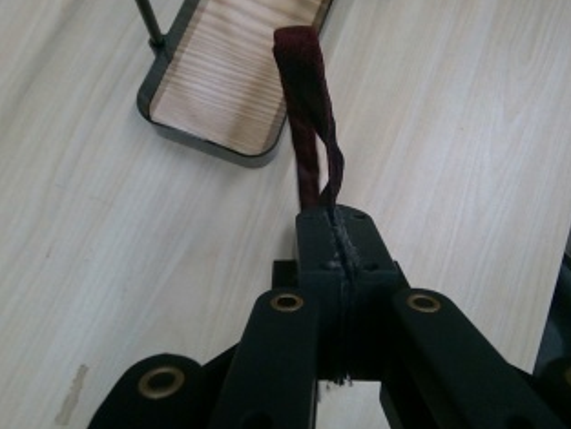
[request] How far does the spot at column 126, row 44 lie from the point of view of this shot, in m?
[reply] The depth is 0.300 m.
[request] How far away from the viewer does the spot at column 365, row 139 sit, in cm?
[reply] 29.5 cm or so.
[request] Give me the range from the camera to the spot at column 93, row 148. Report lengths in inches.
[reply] About 11.2 in.
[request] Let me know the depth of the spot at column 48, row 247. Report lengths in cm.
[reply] 27.3 cm or so.
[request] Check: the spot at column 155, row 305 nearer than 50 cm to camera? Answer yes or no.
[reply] Yes.
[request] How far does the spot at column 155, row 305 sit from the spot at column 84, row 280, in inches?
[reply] Around 2.0 in, point to point.
